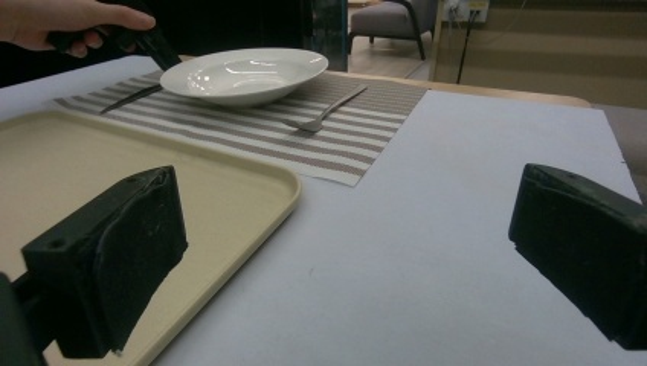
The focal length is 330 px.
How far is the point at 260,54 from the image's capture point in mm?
507

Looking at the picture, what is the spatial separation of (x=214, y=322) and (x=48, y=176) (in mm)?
234

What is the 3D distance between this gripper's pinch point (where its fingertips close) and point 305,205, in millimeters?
135

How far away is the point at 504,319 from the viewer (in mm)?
160

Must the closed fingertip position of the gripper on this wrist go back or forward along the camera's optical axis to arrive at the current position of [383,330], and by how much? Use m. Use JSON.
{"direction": "forward", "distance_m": 0.047}

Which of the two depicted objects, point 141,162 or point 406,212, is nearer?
point 406,212

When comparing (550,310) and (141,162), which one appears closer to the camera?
(550,310)

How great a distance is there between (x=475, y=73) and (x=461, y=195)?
1375 mm

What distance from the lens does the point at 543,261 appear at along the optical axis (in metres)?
0.08

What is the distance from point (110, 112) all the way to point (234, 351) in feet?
1.27

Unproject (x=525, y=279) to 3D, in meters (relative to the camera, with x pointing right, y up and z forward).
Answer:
(0.110, -0.053, 0.178)

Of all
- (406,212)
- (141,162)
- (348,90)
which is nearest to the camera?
(406,212)

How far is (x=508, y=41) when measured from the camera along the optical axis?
4.303ft

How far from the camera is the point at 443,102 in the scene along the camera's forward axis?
1.300 ft

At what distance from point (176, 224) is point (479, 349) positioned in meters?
0.14

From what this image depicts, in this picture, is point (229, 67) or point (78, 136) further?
point (229, 67)

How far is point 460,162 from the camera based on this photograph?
0.28 m

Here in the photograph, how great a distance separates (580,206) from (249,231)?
0.18 metres

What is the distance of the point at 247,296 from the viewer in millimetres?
180

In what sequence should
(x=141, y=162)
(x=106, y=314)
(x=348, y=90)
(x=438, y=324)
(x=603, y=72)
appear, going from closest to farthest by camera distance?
(x=106, y=314) → (x=438, y=324) → (x=141, y=162) → (x=348, y=90) → (x=603, y=72)

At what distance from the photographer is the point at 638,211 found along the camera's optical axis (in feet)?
0.21

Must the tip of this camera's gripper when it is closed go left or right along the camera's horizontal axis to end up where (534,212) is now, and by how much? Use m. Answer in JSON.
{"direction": "right", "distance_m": 0.043}

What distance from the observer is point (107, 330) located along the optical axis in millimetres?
60

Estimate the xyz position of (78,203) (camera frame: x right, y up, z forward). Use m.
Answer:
(-0.187, -0.016, 0.252)

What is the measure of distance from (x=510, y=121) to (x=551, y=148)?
6.3cm

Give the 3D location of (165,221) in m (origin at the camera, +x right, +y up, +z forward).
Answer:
(-0.038, -0.009, 0.079)

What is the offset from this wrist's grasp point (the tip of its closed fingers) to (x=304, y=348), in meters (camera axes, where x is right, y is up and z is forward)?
(-0.017, -0.071, 0.042)
